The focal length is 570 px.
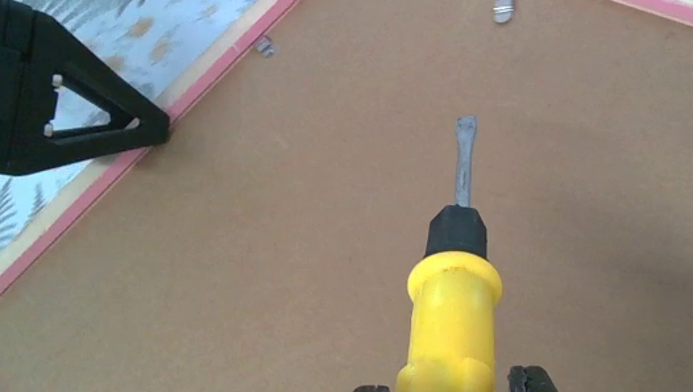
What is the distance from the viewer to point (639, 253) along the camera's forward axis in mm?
176

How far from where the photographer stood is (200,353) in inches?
9.23

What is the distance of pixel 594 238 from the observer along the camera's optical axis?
0.607 feet

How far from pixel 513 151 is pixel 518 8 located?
7.9 cm

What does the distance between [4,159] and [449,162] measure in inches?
6.90

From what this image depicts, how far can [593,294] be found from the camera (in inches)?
6.96

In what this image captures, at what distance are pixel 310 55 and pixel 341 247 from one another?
11.8cm

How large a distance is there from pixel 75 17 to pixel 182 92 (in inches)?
7.38

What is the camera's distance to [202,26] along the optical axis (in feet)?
1.220

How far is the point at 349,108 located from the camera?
10.50 inches

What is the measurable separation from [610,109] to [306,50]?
0.160 m

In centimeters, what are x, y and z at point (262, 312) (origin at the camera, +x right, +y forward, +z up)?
(-3.3, 23.1, -4.7)

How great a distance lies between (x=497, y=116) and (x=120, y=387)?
193mm

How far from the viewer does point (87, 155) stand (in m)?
0.270

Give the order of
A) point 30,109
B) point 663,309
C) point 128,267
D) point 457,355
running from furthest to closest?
point 128,267 → point 30,109 → point 663,309 → point 457,355

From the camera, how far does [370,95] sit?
26.4 cm

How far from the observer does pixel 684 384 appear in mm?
153

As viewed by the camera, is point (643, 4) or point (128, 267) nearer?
point (643, 4)

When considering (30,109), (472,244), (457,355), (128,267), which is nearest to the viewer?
(457,355)

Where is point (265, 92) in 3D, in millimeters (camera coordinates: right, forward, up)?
(-40, 300, 53)

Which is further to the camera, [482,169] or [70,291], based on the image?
[70,291]

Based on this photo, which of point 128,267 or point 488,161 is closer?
point 488,161

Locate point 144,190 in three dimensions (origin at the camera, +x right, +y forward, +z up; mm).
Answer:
(-102, 302, 3)
